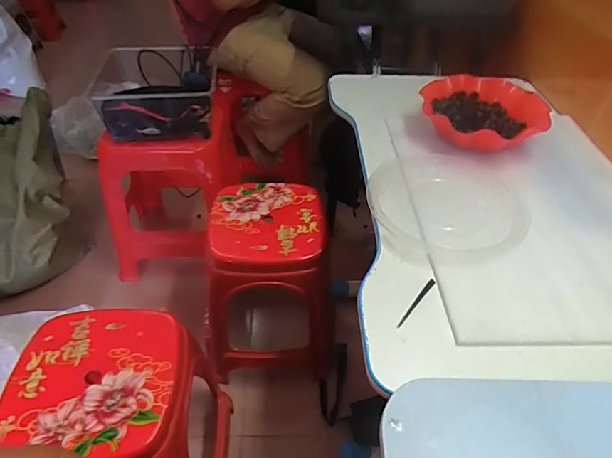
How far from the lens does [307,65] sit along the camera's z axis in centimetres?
112.4

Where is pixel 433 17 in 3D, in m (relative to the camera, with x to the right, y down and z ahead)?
(0.313, -0.521, 1.048)

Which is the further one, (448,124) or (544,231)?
(448,124)

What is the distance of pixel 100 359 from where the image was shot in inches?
28.22

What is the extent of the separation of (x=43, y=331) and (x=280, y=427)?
0.612 meters

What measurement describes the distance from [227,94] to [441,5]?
691mm

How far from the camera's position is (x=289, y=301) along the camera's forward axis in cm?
138.7

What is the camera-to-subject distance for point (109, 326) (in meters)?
0.761

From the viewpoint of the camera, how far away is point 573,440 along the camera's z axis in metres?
0.364

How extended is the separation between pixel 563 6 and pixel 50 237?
4.924 ft

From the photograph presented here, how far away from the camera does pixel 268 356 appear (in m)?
1.062

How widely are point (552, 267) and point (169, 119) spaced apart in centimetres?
93.9

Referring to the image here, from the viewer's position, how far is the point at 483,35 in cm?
112.1

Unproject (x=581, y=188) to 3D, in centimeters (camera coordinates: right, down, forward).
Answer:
(43.3, -6.4, 66.8)

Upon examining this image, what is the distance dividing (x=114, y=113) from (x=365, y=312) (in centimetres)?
92.8

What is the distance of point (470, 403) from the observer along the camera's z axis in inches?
14.92

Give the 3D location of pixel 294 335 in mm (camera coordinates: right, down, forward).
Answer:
(-37, 358, 1433)

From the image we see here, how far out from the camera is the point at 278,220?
963 mm

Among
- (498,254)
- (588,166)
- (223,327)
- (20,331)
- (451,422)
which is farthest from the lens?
(20,331)

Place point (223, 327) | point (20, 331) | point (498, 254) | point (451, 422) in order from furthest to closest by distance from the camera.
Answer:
point (20, 331) → point (223, 327) → point (498, 254) → point (451, 422)

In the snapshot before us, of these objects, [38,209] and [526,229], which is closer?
[526,229]

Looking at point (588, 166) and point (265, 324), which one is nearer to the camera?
point (588, 166)

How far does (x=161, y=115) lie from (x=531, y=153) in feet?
2.840
